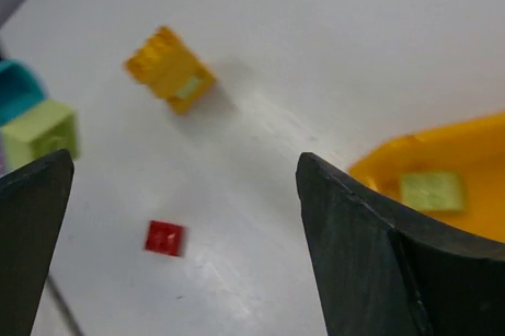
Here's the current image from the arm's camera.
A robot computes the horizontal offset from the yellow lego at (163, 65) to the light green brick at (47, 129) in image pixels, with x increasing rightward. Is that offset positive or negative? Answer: Negative.
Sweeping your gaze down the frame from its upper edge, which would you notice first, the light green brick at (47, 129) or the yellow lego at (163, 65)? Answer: The yellow lego.
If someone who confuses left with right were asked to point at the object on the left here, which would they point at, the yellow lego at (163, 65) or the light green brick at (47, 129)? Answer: The yellow lego.
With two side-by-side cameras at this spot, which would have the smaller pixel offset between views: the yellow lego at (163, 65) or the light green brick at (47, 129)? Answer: The yellow lego.
